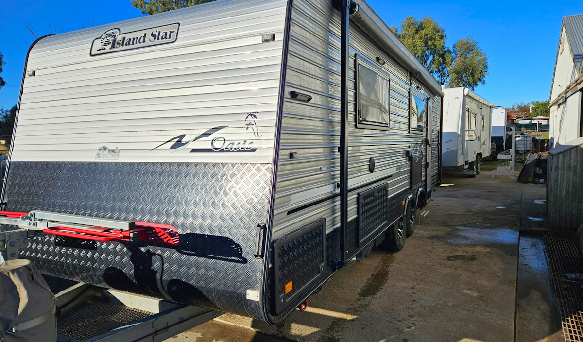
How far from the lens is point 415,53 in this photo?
2780 cm

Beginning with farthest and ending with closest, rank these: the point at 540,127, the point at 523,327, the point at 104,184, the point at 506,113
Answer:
the point at 540,127, the point at 506,113, the point at 523,327, the point at 104,184

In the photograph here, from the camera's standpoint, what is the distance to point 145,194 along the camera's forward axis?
267 centimetres

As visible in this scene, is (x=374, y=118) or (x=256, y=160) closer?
(x=256, y=160)

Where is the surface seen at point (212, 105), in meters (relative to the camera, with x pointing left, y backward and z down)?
(0.53, -2.55, -0.44)

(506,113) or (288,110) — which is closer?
(288,110)

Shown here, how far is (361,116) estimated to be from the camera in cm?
360

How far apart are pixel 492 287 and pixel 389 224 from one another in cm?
138

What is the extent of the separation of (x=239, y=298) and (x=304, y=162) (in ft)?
3.26

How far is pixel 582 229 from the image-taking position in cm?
511

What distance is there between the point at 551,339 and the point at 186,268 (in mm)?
3223

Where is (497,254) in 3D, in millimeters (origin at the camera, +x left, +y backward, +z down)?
(-3080, -5703, 1252)

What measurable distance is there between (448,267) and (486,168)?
1617 centimetres

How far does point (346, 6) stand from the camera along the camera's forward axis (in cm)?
312

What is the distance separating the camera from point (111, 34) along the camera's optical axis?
295 centimetres

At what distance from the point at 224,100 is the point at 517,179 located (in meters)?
14.3

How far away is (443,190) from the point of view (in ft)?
40.4

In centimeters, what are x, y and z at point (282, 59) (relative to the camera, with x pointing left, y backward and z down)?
(6, -237, -69)

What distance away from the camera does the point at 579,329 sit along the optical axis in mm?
3533

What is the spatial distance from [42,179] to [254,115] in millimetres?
1942

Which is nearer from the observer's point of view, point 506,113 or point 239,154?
point 239,154

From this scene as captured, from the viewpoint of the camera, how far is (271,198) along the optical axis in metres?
2.28

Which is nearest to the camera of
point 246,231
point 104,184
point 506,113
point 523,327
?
point 246,231
